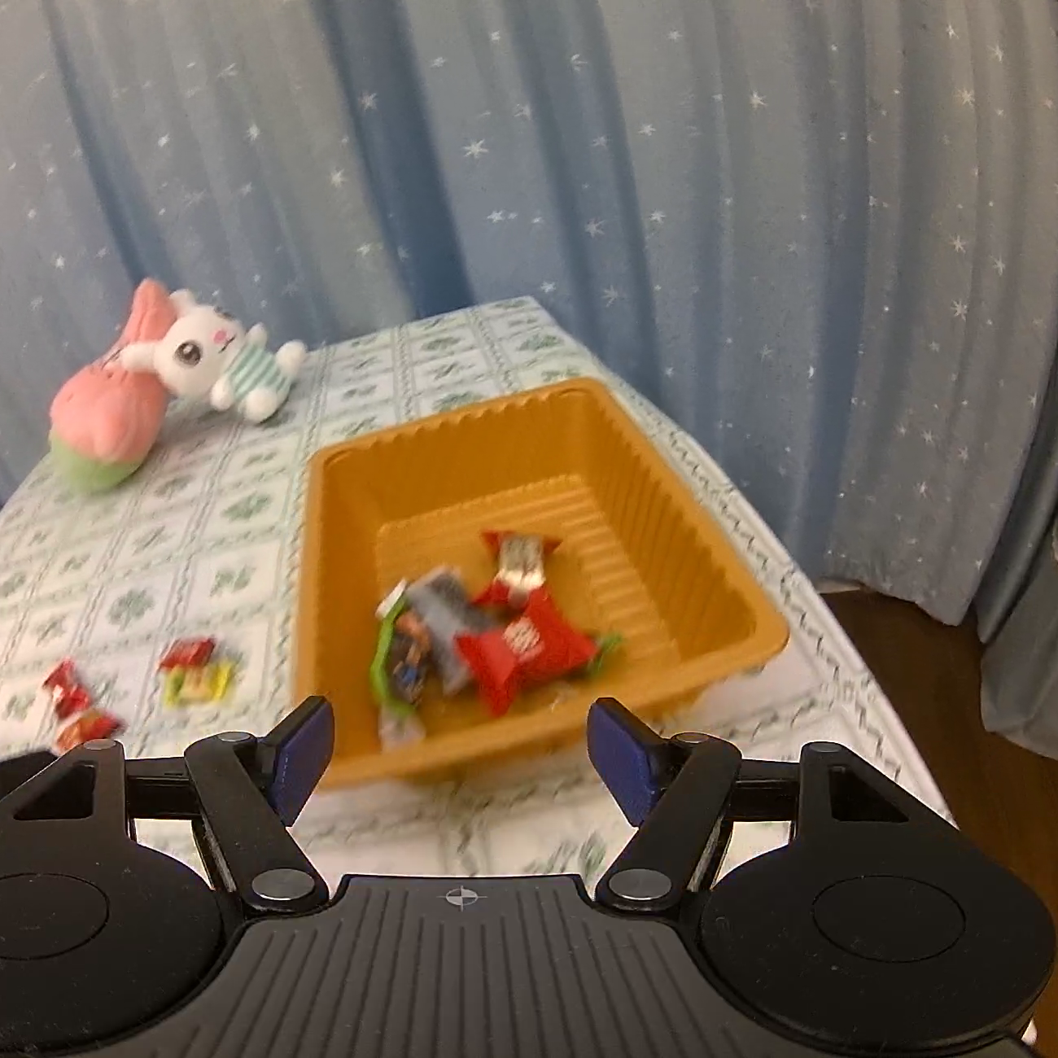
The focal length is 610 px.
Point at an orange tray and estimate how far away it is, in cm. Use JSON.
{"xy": [554, 461], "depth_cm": 44.0}
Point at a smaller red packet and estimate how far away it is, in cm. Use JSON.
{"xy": [188, 652], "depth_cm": 37.3}
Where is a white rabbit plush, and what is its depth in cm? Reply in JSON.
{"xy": [207, 354], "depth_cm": 58.3}
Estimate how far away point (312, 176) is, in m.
0.656
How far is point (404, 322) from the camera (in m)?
0.790
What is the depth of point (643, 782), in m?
0.094
